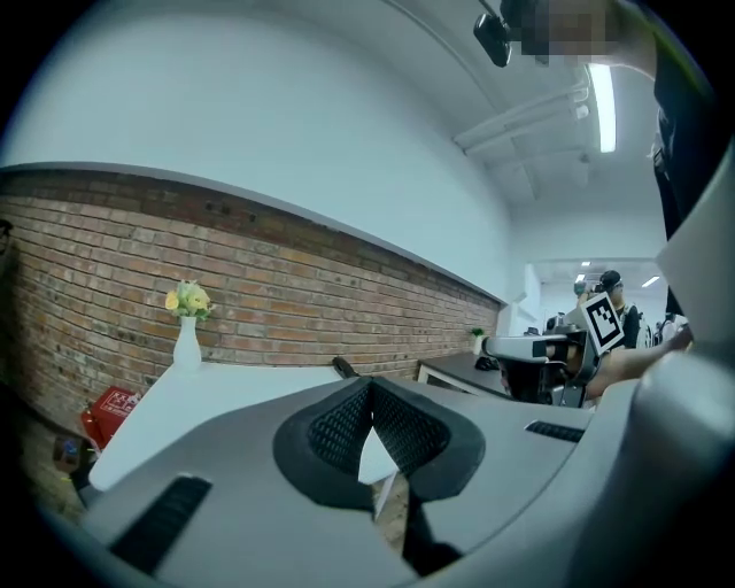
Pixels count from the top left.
Input: From the camera's point of view, which is nearer: the umbrella at (346, 369) or point (423, 224)?
Options: point (423, 224) | the umbrella at (346, 369)
Output: the umbrella at (346, 369)
Input: If I'm looking through this camera, how far away is point (364, 196)?
Options: 116.8 centimeters | 46.7 centimeters | 73.8 centimeters
Output: 73.8 centimeters
Input: Tell me how far it is between point (478, 177) and the umbrella at (346, 369).
Options: 223.1 centimeters | 440.2 centimeters | 57.3 centimeters | 113.1 centimeters
Output: 223.1 centimeters
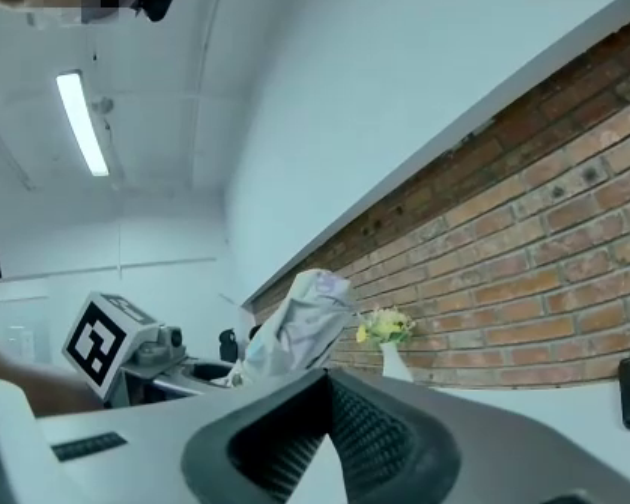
Input: From the camera's point of view, which is nearer: point (385, 271) or point (157, 187)?
Options: point (157, 187) | point (385, 271)
Output: point (385, 271)
Input: If I'm looking through this camera, how far away is point (194, 121)?
Options: 49.9 centimeters | 96.2 centimeters | 185.6 centimeters
Output: 185.6 centimeters
Input: Tell me how far it is between point (348, 44) and point (194, 121).
Options: 179.5 centimeters | 76.8 centimeters | 117.4 centimeters
Output: 179.5 centimeters
